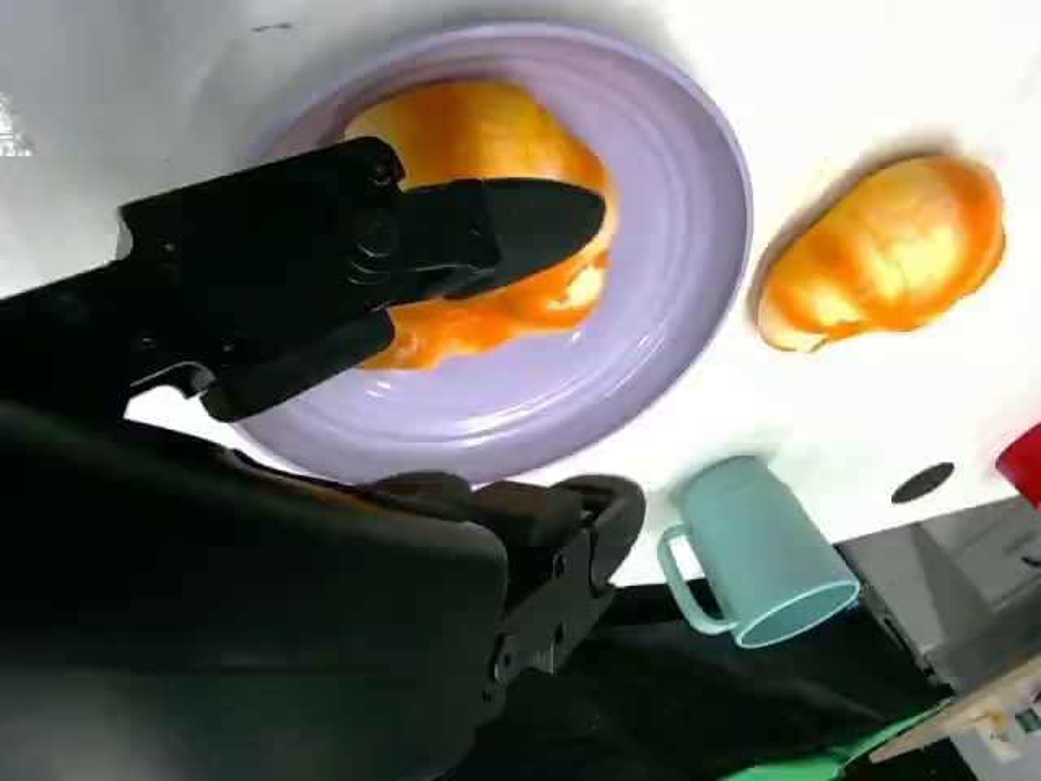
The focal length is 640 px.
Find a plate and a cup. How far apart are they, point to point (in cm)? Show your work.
Plate: pixel (508, 410), depth ≈ 28.5 cm
Cup: pixel (778, 581), depth ≈ 34.6 cm
Offset across the image ≈ 17.4 cm
Depth offset = 34.6 - 28.5 = 6.1 cm
Total distance = sqrt(offset across the image^2 + depth offset^2) = sqrt(17.4^2 + 6.1^2) = 18.4 cm
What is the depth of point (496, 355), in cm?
26.6
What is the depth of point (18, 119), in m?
0.159
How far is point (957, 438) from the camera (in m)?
0.485
